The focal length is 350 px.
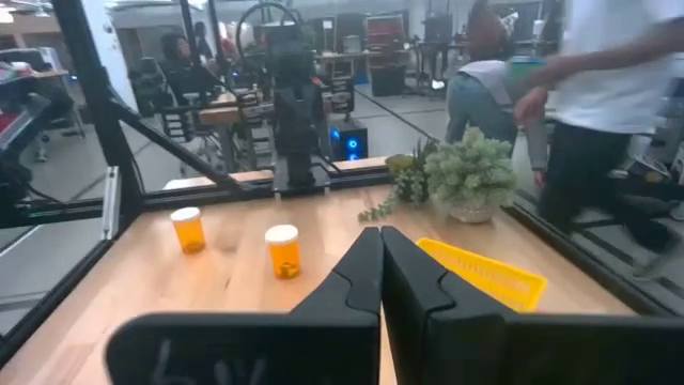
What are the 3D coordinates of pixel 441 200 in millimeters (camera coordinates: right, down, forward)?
(169, 14, 581)

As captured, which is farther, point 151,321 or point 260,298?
point 260,298

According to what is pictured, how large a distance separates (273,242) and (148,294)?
0.192 m

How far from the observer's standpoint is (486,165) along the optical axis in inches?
20.94

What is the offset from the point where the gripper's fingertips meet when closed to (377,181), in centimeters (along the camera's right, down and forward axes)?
(7.1, -4.3, 67.2)

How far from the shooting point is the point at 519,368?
3.5 cm

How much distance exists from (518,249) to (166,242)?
1.910 feet

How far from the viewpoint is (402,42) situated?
418.0 cm

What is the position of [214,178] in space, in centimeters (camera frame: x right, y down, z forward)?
(-26.6, -3.0, 72.5)

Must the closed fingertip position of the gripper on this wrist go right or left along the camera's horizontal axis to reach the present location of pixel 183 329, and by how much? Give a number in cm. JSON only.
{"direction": "left", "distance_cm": 2.6}

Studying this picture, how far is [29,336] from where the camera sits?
0.425 metres

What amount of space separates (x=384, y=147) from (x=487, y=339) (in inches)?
131.08

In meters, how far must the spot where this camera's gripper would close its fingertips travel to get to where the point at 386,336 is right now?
0.310

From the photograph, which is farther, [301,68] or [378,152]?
[378,152]

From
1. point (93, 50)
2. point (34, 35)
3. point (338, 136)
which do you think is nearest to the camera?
point (93, 50)

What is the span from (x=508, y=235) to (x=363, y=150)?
2.544 metres

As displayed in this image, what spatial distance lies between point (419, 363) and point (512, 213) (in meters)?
0.614

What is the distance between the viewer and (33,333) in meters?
0.431

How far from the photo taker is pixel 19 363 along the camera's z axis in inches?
15.01

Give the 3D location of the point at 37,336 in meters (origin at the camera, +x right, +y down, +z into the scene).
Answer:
(-0.369, 0.175, 0.418)

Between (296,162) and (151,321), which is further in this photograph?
(296,162)

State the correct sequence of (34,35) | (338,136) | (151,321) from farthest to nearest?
(34,35) > (338,136) > (151,321)

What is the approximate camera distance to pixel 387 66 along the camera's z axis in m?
4.230

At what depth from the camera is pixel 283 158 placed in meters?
0.751

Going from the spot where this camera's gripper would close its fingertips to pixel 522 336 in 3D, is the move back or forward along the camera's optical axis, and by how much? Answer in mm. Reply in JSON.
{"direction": "back", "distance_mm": 75}

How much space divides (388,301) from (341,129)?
294.8 cm

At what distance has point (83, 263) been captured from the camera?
0.552 metres
